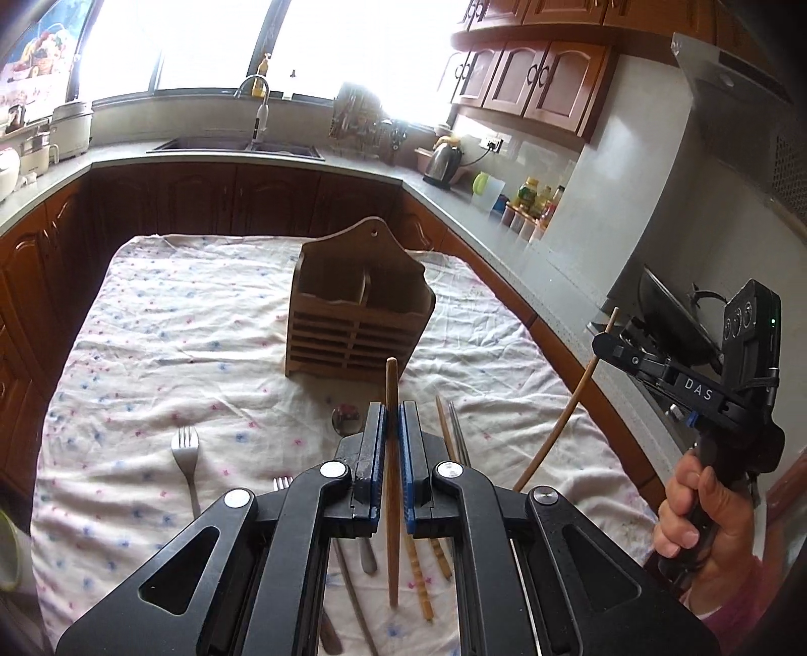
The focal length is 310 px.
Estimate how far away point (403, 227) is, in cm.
126.9
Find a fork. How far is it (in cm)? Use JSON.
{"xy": [186, 440], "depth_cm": 24.4}
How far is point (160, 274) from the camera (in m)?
0.412
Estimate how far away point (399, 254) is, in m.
0.345
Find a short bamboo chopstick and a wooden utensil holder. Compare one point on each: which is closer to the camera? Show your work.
Short bamboo chopstick: at (418, 579), depth: about 21.3 cm
Wooden utensil holder: at (362, 302), depth: about 30.3 cm
Depths: 21.3 < 30.3
Closer to the camera: short bamboo chopstick
